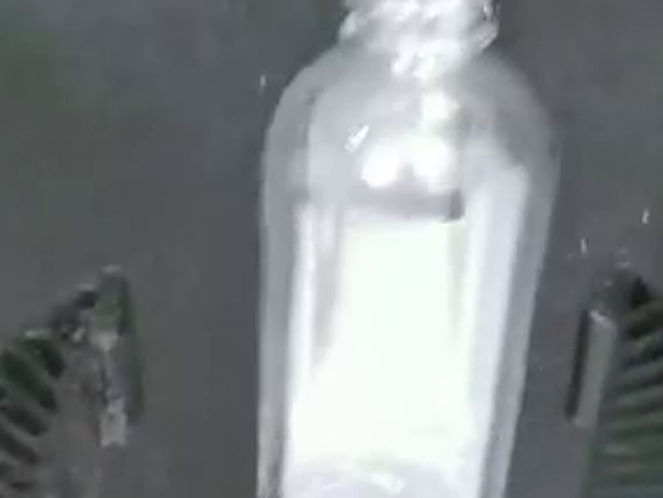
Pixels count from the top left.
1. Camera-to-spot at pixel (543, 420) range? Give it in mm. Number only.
213
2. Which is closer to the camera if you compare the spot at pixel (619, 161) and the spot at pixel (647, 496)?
spot at pixel (647, 496)
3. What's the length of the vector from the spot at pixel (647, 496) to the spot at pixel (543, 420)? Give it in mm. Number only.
117
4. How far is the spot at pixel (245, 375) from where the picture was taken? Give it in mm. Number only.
203
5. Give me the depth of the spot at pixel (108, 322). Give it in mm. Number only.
120
